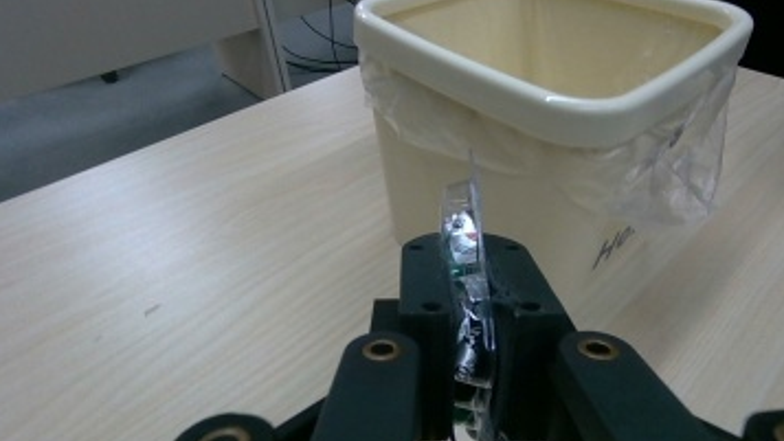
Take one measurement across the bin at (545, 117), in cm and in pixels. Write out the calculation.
Physical size: about 18.2 cm
Edge pixels: (370, 103), (716, 176)
Size in pixels = sqrt((716 - 370)^2 + (176 - 103)^2) = 354 px
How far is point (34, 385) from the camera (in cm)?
26.2
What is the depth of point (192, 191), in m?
0.39
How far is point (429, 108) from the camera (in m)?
0.22
